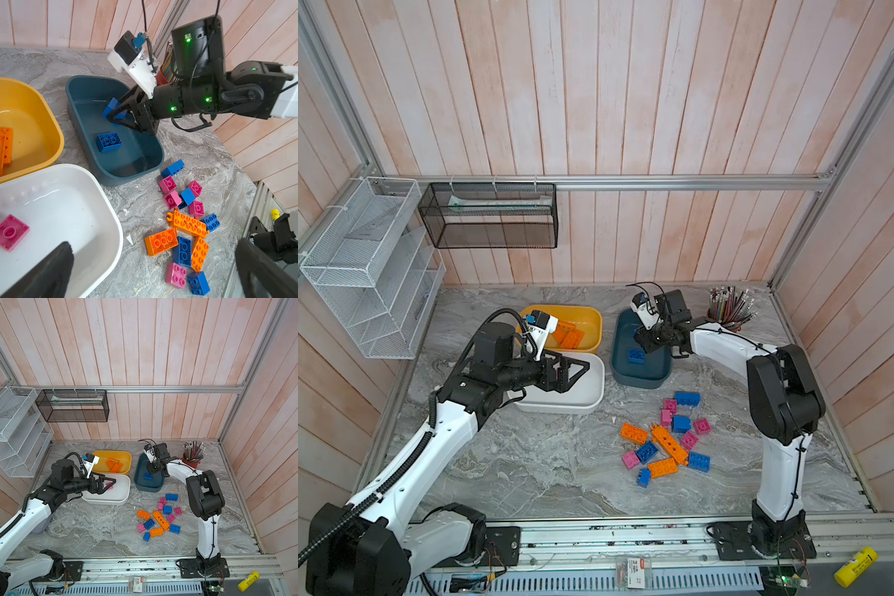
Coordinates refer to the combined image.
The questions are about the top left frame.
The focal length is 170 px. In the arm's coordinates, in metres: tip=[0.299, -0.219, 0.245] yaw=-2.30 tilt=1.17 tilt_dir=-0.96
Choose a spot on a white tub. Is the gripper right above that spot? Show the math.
White tub: pixel (110, 214)
Spot straight below the gripper: (80, 275)
Error right in the image: about 0.020 m
Error up in the image: about 0.073 m
Image right, in the arm's axes = (cos(yaw), sin(yaw)) = (cos(-2.30), sin(-2.30)) = (-0.666, -0.746)
Image up, in the arm's axes = (-sin(yaw), cos(yaw)) = (0.746, -0.666)
Move = error right * image right + error up * image up = 0.020 * (-0.666, -0.746) + 0.073 * (0.746, -0.666) = (0.041, -0.064) m
Target = tip + move = (0.299, -0.219) + (0.041, -0.064) = (0.340, -0.283) m
Length of the move = sqrt(0.041^2 + (-0.064)^2) = 0.076 m
Lined up (within 0.02 m)? 0.076 >= 0.02, so no
